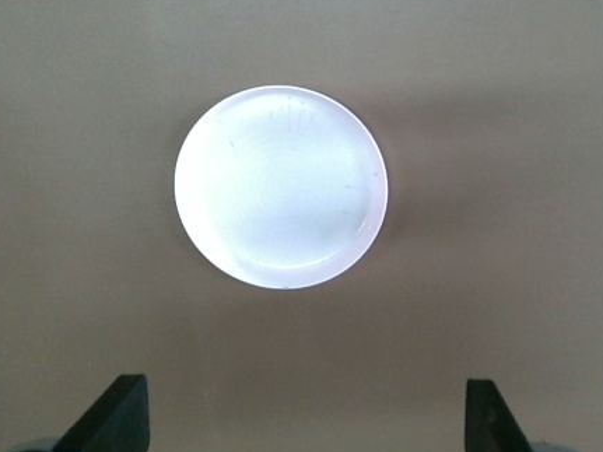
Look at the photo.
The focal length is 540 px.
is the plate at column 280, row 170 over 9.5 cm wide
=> yes
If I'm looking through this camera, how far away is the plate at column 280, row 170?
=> It's 484 mm away.
